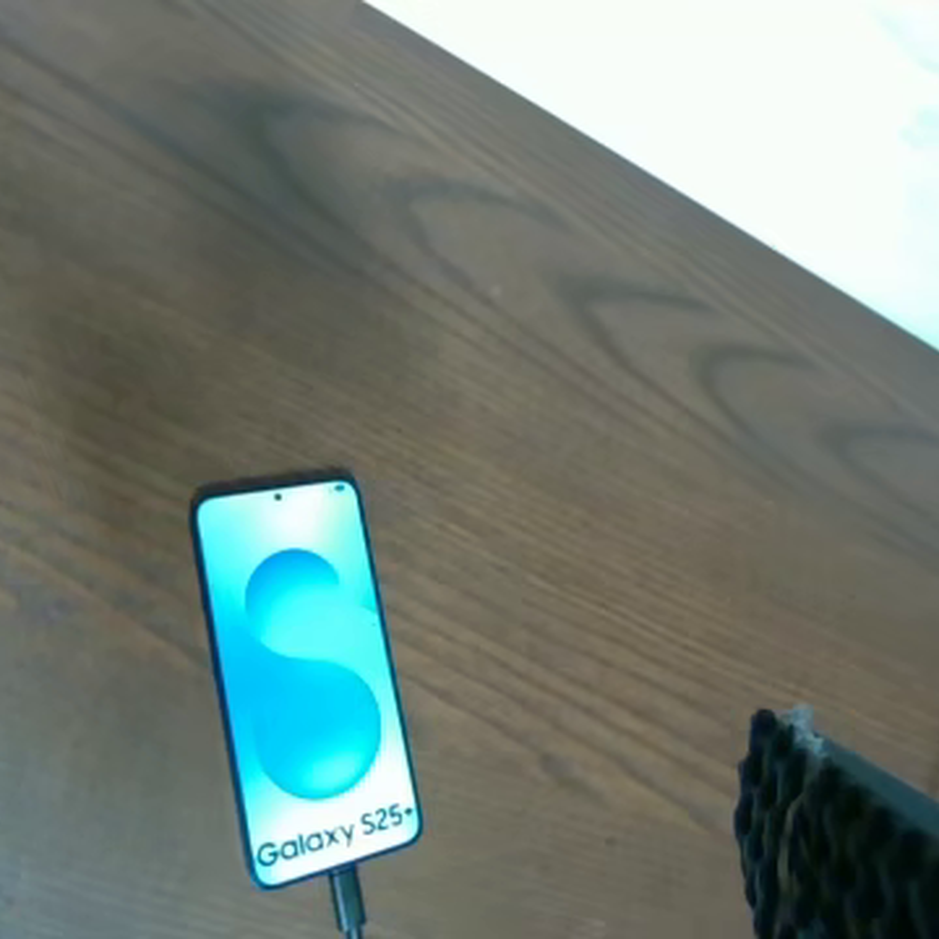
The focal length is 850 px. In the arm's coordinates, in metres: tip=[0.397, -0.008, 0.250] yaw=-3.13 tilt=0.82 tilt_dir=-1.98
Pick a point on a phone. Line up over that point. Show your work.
Phone: pixel (288, 575)
Where the gripper would land: (90, 722)
Error right in the picture ≈ 0.074 m
Error up in the picture ≈ 0.059 m
Picture right, in the arm's axes = (cos(yaw), sin(yaw)) = (cos(-3.13), sin(-3.13)) = (-1.000, -0.012)
Picture up, in the arm's axes = (-sin(yaw), cos(yaw)) = (0.012, -1.000)
Move = error right · picture right + error up · picture up = 0.074 · (-1.000, -0.012) + 0.059 · (0.012, -1.000) = (-0.073, -0.060) m
Goal = tip + move = (0.397, -0.008) + (-0.073, -0.060) = (0.324, -0.068) m
Length of the move = √((-0.073)² + (-0.060)²) = 0.094 m
Lined up before the move (within 0.02 m)? 0.094 ≥ 0.02, so no
